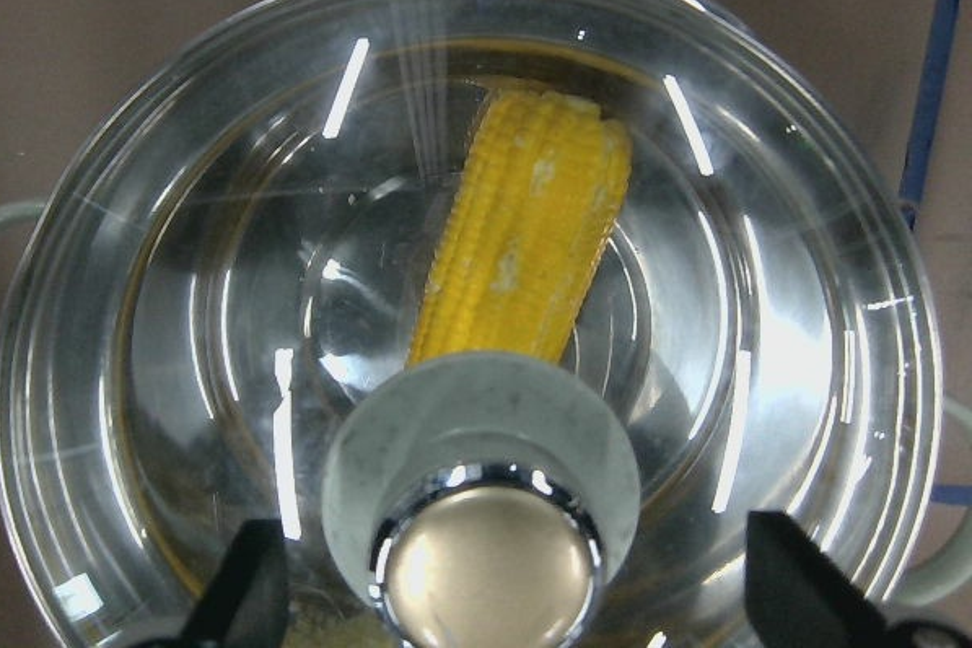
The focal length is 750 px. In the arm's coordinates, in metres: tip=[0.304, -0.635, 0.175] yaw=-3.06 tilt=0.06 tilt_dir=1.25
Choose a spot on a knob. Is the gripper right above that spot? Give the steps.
Knob: pixel (484, 560)
Spot straight below the gripper: (511, 535)
Gap right in the picture ≈ -0.005 m
Gap up in the picture ≈ 0.006 m (measured parallel to the ground, though from here the point appears below the landing spot)
Picture right, in the arm's axes = (cos(yaw), sin(yaw)) = (cos(-3.06), sin(-3.06)) = (-0.997, -0.082)
Picture up, in the arm's axes = (-sin(yaw), cos(yaw)) = (0.082, -0.997)
Move = gap right × picture right + gap up × picture up = -0.005 × (-0.997, -0.082) + 0.006 × (0.082, -0.997) = (0.005, -0.006) m
Goal = tip + move = (0.304, -0.635) + (0.005, -0.006) = (0.309, -0.641) m
Distance to move = √(0.005² + (-0.006)²) = 0.008 m
Lined up (within 0.02 m)? 0.008 < 0.02, so yes
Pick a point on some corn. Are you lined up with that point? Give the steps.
Corn: pixel (523, 241)
Spot straight below the gripper: (511, 535)
Gap right in the picture ≈ 0.007 m
Gap up in the picture ≈ 0.053 m
Picture right, in the arm's axes = (cos(yaw), sin(yaw)) = (cos(-3.06), sin(-3.06)) = (-0.997, -0.082)
Picture up, in the arm's axes = (-sin(yaw), cos(yaw)) = (0.082, -0.997)
Move = gap right × picture right + gap up × picture up = 0.007 × (-0.997, -0.082) + 0.053 × (0.082, -0.997) = (-0.003, -0.053) m
Goal = tip + move = (0.304, -0.635) + (-0.003, -0.053) = (0.301, -0.688) m
Distance to move = √((-0.003)² + (-0.053)²) = 0.053 m
Lined up (within 0.02 m)? 0.053 ≥ 0.02, so no
